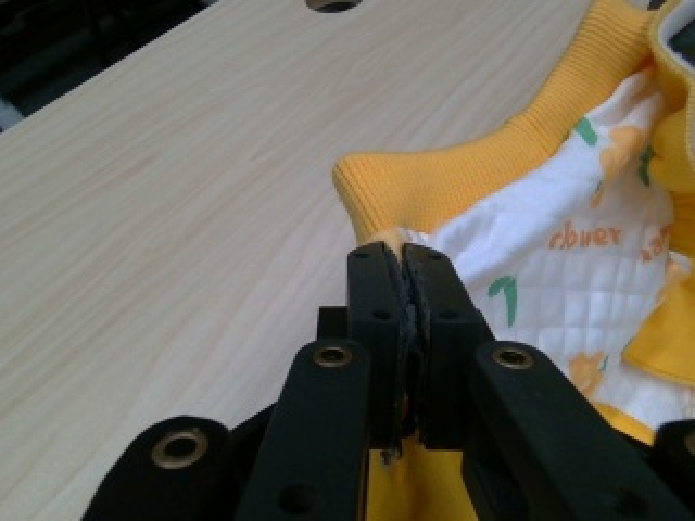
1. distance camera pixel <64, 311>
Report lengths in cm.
24.6
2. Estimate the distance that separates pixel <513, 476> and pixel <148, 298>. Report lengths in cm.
22.2
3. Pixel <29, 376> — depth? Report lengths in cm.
22.7
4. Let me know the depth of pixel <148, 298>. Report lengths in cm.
24.5
